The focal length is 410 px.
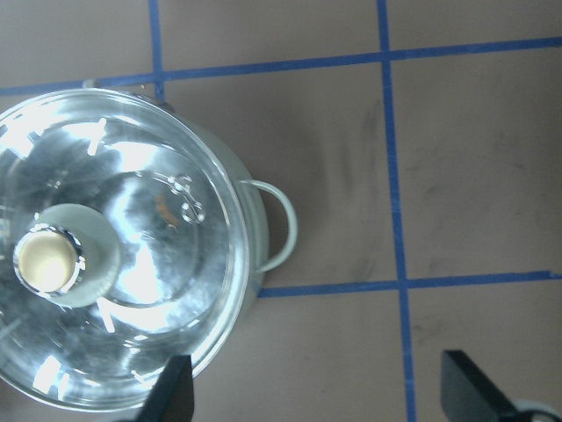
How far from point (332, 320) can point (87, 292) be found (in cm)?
25.1

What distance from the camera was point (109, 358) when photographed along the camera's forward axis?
34.8cm

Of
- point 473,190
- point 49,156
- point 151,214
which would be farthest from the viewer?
point 473,190

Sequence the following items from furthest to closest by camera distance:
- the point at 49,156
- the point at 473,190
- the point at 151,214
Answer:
the point at 473,190 → the point at 151,214 → the point at 49,156

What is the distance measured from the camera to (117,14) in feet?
1.410

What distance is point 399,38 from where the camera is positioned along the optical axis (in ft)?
1.368

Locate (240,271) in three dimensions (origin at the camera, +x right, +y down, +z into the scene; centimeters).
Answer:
(-3.5, 4.7, 30.6)

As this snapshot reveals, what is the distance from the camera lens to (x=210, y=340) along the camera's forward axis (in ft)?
1.011

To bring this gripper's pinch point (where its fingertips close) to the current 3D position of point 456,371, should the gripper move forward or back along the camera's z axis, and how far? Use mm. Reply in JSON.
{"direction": "back", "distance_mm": 28}

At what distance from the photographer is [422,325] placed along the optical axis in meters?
0.425

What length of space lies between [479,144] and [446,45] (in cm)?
10.7

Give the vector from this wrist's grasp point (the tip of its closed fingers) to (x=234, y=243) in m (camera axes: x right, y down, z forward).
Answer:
(-0.050, -0.033, 0.146)

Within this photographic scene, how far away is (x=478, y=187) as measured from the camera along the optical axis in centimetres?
41.8

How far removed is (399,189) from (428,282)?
0.334ft

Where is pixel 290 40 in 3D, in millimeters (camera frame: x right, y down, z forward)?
(4, -174, 422)

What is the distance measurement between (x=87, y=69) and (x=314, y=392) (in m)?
0.422

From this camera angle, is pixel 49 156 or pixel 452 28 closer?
pixel 49 156

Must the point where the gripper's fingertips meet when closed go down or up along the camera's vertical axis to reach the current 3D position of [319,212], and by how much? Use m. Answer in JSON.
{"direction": "up", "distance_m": 0.056}

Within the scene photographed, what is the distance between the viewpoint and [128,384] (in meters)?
0.327

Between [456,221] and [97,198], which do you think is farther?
[456,221]

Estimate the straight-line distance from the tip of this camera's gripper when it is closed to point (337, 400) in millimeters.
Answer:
311

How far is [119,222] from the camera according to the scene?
0.390 m

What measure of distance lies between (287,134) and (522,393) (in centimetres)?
36.6

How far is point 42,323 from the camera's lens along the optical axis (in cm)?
34.5

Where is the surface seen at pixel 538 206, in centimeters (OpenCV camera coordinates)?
(25.9, -0.2, 41.5)

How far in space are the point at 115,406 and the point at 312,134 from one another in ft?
0.992
